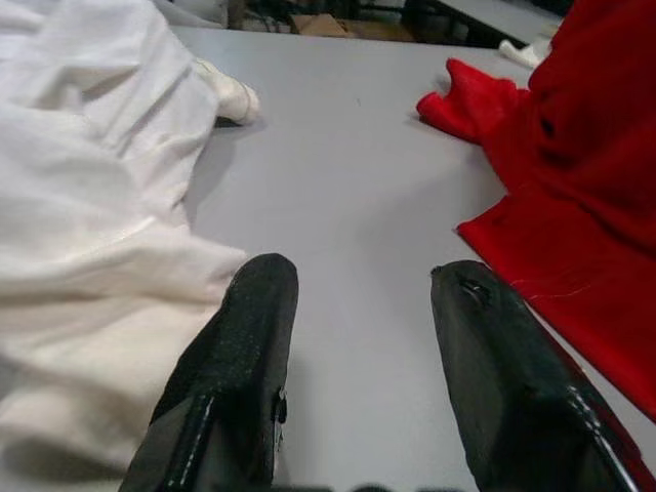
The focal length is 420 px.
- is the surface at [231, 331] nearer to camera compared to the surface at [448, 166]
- yep
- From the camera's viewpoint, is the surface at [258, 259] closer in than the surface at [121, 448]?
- yep
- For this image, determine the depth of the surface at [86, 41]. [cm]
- approx. 24.9 cm
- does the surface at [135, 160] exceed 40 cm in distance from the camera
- nope
